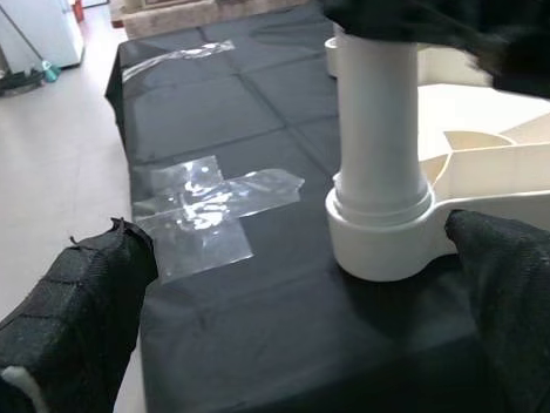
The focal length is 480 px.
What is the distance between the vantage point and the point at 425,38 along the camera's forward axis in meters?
0.184

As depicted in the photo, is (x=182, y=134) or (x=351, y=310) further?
(x=182, y=134)

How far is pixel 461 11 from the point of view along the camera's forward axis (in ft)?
0.534

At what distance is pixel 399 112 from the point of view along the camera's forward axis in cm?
23.1

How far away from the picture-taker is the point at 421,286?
26.5cm

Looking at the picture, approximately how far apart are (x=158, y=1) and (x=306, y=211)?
105.9cm

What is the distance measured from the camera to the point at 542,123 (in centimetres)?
32.9

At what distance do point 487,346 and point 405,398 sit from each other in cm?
15.8

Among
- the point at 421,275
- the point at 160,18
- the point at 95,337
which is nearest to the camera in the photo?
the point at 95,337

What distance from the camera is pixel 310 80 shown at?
0.568m

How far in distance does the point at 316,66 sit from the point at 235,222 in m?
0.340

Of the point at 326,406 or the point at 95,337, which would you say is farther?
the point at 326,406

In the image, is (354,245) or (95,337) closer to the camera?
(95,337)

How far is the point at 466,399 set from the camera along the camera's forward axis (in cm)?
24.0

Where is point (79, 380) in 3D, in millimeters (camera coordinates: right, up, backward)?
(-28, -25, -71)

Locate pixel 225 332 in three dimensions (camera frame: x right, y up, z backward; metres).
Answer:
(-0.025, -0.066, -0.253)

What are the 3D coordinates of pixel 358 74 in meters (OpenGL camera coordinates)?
(0.040, 0.062, -0.227)

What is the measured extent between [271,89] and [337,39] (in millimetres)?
334

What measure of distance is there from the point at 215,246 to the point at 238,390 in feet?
0.367

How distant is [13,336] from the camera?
0.214ft

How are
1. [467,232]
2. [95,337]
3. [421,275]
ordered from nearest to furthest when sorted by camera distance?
[95,337]
[467,232]
[421,275]

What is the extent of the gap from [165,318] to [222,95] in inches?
13.96

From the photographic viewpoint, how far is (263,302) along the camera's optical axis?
10.57 inches
